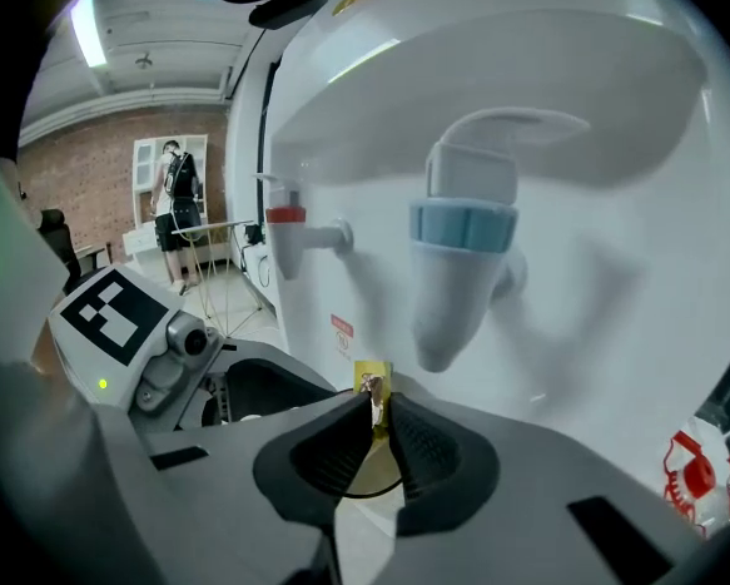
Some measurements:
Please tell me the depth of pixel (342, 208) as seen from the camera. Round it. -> 6 inches
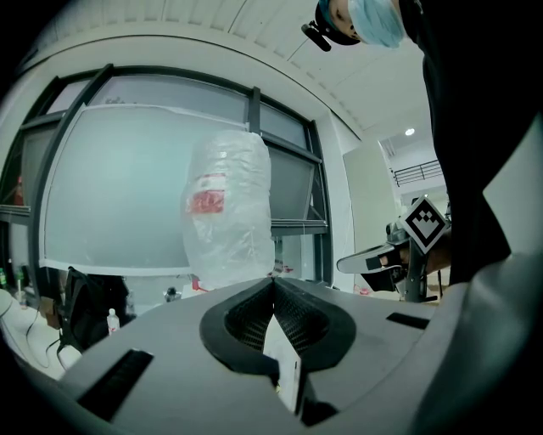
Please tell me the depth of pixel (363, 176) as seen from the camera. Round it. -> 49 inches
